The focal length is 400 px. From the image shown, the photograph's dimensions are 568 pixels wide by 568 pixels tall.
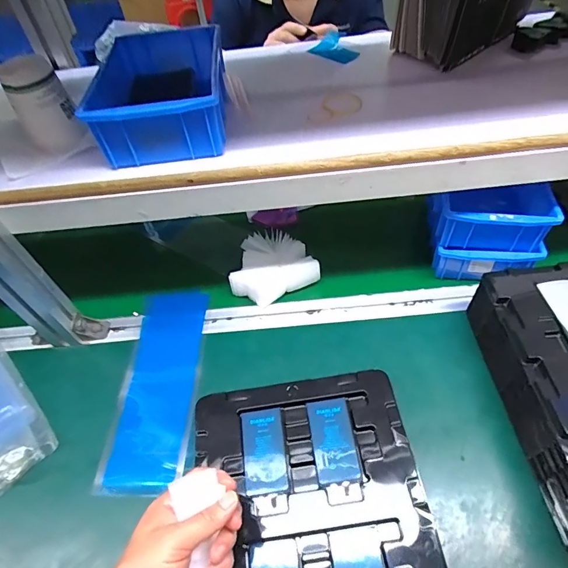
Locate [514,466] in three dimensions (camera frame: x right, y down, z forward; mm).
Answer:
(241, 191, 417)

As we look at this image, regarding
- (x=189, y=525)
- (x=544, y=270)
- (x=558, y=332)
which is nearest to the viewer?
(x=189, y=525)

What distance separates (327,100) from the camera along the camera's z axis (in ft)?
1.515

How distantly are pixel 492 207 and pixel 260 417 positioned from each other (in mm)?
430

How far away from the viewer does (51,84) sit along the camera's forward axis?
0.412 metres

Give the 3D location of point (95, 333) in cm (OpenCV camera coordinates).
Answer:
(-26.1, 6.9, 55.3)

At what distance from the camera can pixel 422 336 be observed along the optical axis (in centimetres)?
48.6

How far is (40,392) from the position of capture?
1.682 ft

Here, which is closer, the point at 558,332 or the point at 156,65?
the point at 558,332

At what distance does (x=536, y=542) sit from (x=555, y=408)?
0.427ft

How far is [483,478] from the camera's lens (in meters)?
0.413

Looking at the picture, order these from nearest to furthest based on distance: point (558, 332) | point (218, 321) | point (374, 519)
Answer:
point (374, 519)
point (558, 332)
point (218, 321)

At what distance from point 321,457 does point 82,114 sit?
0.397 m

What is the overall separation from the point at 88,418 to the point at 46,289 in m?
0.165

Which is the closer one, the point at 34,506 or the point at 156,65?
the point at 34,506

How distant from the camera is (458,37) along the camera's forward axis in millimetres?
447

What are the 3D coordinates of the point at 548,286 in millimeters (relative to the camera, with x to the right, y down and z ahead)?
(300, 3, 452)

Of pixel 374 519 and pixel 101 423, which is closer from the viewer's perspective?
pixel 374 519

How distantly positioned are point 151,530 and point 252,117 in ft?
1.325

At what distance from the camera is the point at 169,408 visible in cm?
59.0

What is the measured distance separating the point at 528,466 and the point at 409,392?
134 mm

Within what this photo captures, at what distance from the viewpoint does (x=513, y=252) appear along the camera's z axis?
0.509m

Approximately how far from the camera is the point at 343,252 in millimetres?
744
